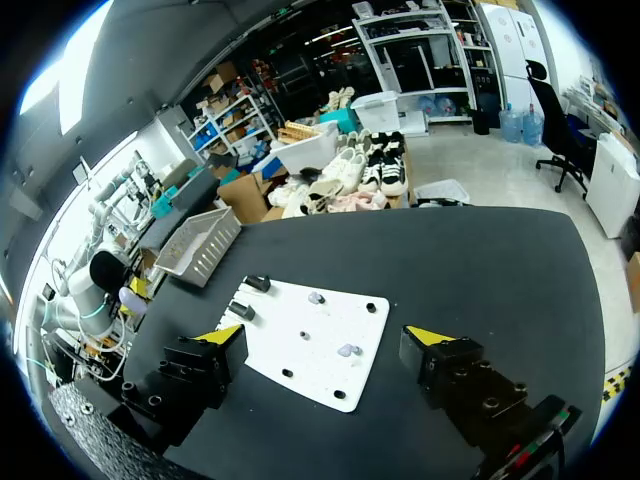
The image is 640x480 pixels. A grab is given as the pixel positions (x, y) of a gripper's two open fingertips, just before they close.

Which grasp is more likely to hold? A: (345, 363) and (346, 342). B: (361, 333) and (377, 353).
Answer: A

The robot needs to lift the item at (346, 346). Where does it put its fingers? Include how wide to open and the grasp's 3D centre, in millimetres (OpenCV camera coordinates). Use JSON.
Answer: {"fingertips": [[343, 342], [357, 362]], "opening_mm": 35, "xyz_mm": [32, 125, 239]}

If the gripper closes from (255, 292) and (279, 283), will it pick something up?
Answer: No

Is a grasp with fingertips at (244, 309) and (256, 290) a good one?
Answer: No

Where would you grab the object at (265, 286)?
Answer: [[254, 298], [268, 273]]

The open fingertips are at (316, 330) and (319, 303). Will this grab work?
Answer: No

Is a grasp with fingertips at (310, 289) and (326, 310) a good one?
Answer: Yes

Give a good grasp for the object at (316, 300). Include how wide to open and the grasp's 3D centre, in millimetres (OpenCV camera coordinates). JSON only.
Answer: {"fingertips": [[317, 287], [318, 313]], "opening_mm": 46, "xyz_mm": [-10, 73, 312]}

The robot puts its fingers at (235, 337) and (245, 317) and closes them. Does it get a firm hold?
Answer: No

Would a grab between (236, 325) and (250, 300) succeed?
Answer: Yes

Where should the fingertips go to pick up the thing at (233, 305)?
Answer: [[238, 328], [253, 299]]

